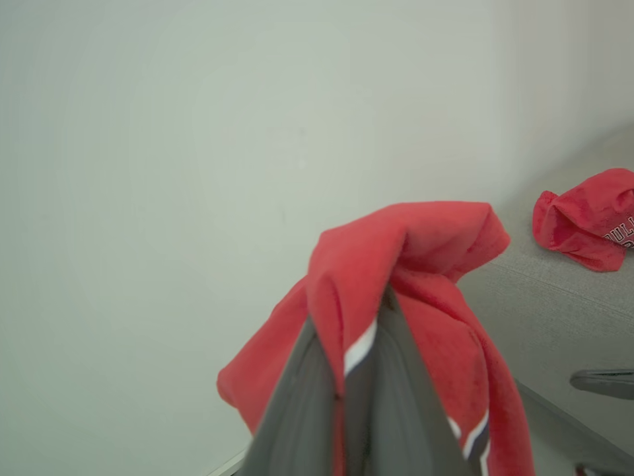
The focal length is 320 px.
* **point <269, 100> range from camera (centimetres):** 51.1
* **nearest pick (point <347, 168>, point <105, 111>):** point <105, 111>
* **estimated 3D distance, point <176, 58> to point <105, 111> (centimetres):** 11.4
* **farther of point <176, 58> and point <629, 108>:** point <629, 108>
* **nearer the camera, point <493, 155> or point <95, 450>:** point <95, 450>
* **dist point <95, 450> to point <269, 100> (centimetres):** 62.1
